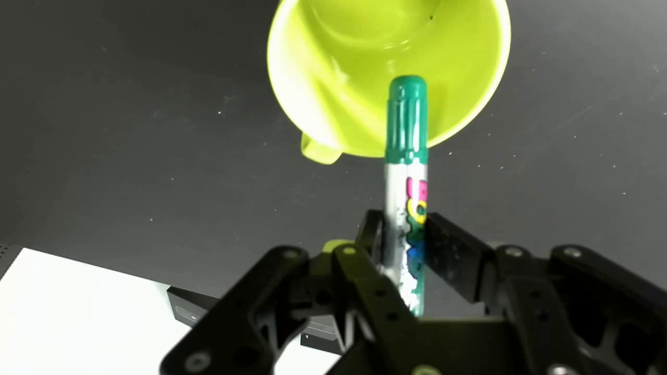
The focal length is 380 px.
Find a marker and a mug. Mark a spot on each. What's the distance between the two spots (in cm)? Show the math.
Marker: at (406, 152), depth: about 15.0 cm
Mug: at (346, 43), depth: about 22.3 cm
Offset across the image: about 7.4 cm
Depth offset = 22.3 - 15.0 = 7.3 cm
Straight-line distance = sqrt(offset across the image^2 + depth offset^2) = sqrt(7.4^2 + 7.3^2) = 10.4 cm
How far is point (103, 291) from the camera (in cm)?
81.9
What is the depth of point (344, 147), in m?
0.17
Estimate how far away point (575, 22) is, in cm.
21.9
